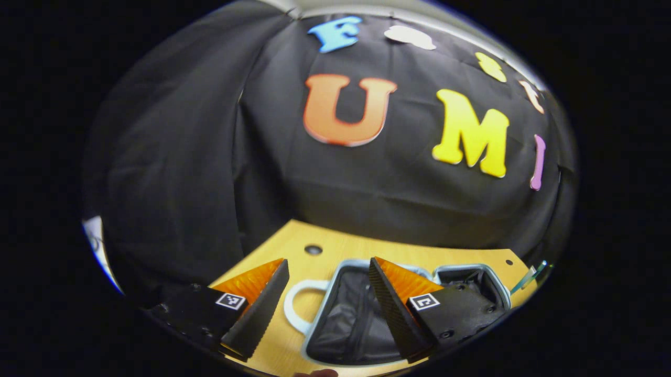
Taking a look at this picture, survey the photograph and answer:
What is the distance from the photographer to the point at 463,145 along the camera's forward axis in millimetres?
398

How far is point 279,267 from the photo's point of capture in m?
0.112

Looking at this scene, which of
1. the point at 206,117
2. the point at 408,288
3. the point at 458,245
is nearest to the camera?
the point at 408,288

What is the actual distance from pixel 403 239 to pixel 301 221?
381mm

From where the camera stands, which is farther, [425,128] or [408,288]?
[425,128]

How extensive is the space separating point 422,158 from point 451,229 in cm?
30.9

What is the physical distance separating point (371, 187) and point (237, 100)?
57.5cm

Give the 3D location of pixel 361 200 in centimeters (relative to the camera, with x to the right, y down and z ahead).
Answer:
(8.5, 3.8, 53.1)

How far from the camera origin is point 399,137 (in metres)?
0.450

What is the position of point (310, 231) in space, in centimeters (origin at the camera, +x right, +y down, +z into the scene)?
(-8.9, 16.6, 57.0)

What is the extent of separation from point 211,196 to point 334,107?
0.532m

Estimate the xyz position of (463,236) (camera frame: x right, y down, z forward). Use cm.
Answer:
(48.9, 20.3, 47.2)

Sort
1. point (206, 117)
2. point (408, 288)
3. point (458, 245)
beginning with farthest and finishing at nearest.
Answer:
1. point (458, 245)
2. point (206, 117)
3. point (408, 288)

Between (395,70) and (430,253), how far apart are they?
72.2cm

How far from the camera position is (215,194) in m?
0.475

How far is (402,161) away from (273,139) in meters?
0.422

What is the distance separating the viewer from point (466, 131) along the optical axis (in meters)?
0.381

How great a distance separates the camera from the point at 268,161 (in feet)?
1.758

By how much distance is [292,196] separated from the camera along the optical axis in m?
0.577

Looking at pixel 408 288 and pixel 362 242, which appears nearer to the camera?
pixel 408 288

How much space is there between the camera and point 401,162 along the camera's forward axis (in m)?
0.471

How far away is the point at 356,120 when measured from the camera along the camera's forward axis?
0.457 metres
